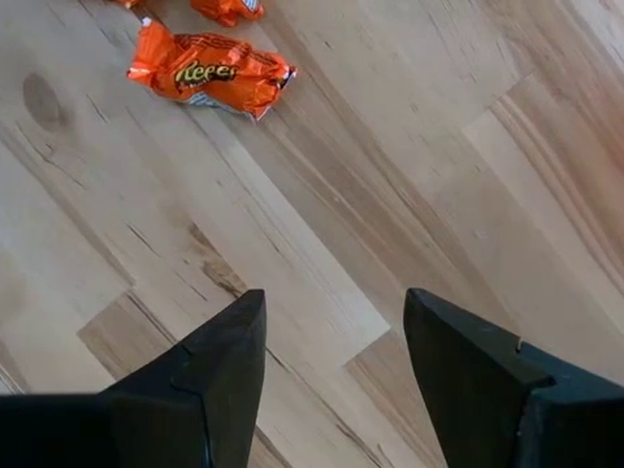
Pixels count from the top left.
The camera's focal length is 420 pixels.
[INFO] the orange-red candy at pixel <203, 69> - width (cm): 3.2
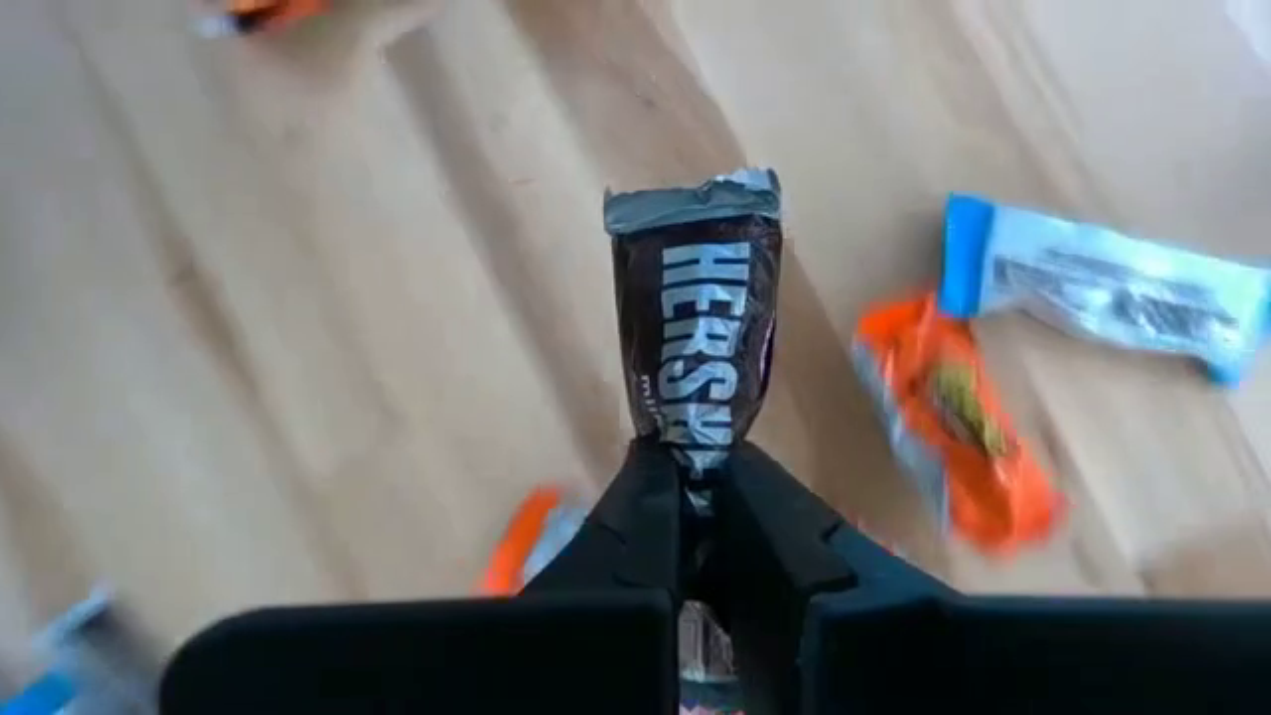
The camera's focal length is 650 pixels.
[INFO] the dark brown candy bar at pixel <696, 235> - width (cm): 2.3
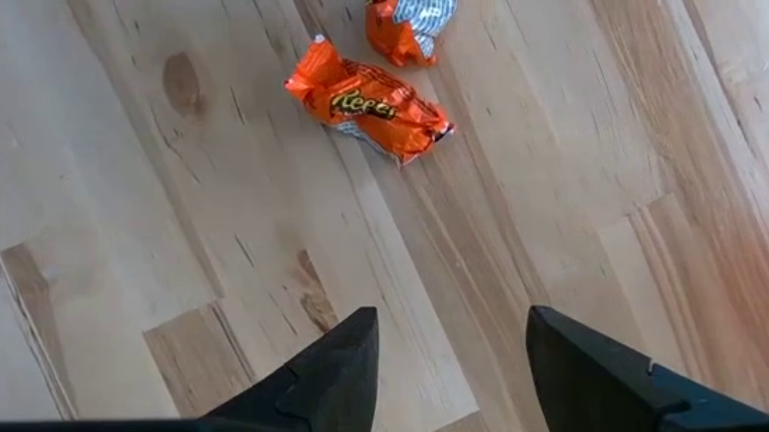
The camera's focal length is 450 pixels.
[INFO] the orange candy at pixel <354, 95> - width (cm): 3.2
